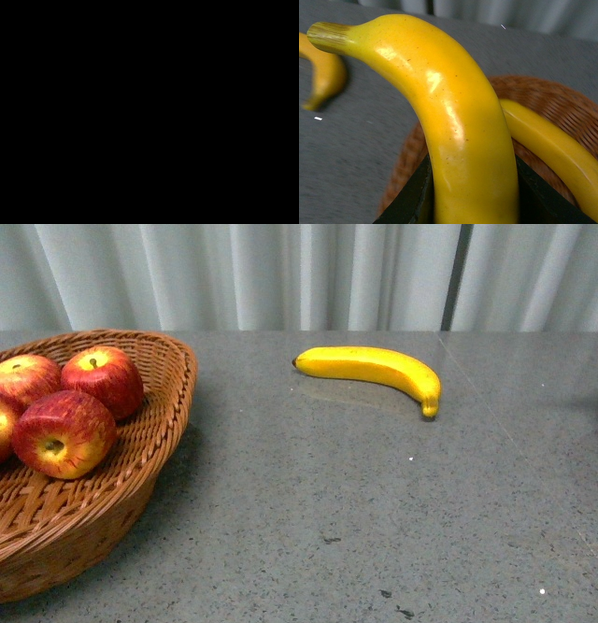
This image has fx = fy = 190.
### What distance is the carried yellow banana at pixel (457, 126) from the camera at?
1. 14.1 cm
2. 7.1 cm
2

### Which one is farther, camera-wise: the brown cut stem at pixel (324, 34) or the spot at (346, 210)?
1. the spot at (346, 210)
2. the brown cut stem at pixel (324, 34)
1

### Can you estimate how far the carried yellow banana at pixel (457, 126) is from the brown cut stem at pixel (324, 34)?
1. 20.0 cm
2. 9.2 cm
2

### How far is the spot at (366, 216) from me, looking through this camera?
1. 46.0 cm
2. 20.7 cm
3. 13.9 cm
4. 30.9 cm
2

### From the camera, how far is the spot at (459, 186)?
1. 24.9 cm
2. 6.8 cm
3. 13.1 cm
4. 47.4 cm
2

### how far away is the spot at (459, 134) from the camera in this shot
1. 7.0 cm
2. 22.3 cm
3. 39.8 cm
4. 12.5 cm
1

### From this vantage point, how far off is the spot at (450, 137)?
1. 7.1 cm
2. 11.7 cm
1

